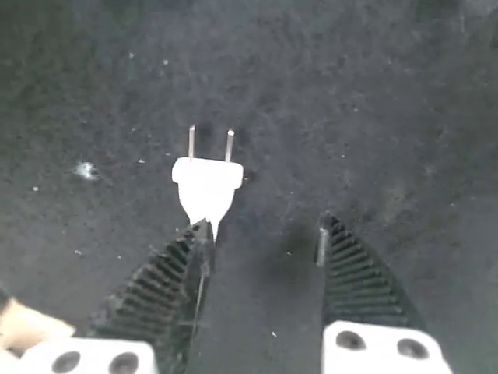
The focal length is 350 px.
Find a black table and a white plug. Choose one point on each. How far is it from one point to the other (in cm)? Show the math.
Black table: pixel (389, 94), depth ≈ 12.1 cm
White plug: pixel (207, 182), depth ≈ 12.9 cm
Gap in the image plane ≈ 7.0 cm
Depth gap = 12.9 - 12.1 = 0.8 cm
Total distance = √(gap in the image plane² + depth gap²) = √(7.0² + 0.8²) = 7.0 cm
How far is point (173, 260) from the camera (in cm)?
10.5
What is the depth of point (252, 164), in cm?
13.1
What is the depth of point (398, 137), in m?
0.128
